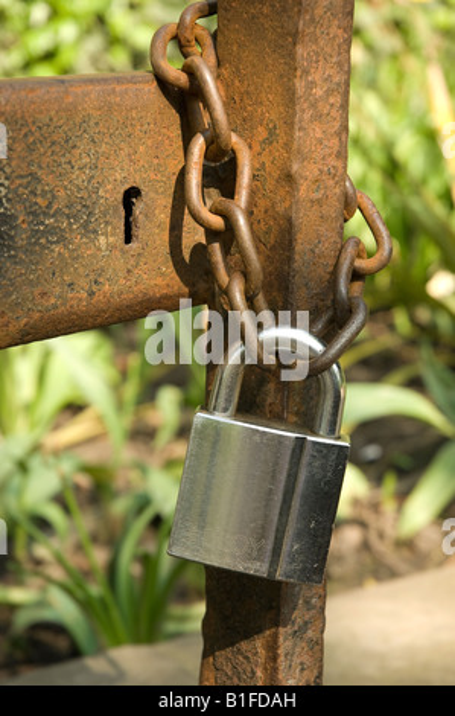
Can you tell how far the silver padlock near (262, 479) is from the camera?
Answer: Around 52.3 cm.
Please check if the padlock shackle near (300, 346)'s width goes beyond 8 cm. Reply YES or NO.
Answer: NO.
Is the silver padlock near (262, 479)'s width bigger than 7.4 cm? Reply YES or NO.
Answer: NO.
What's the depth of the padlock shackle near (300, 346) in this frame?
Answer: Around 51.9 cm.
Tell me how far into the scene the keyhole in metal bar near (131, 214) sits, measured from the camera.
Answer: Around 52.3 cm.
